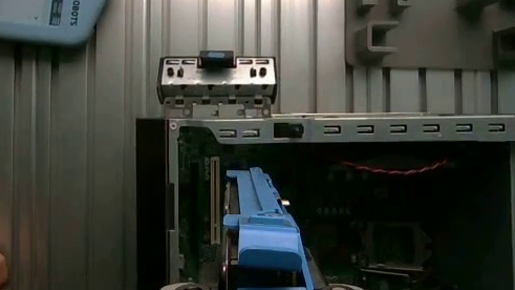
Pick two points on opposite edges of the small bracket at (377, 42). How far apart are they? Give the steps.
Real size: about 4.0 cm
Opposite edges: (377, 21), (377, 60)
Apparent size = 60 - 21 = 39 px
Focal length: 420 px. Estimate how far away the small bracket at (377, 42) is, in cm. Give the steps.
Distance from the camera = focal length * real size / apparent size = 420 * 4.0 / 39 = 43.1 cm
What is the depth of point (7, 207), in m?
0.441
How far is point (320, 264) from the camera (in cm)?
42.2
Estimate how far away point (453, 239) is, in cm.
36.0
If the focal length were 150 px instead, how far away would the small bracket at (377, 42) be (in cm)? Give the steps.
Distance from the camera = focal length * real size / apparent size = 150 * 4.0 / 39 = 15.4 cm
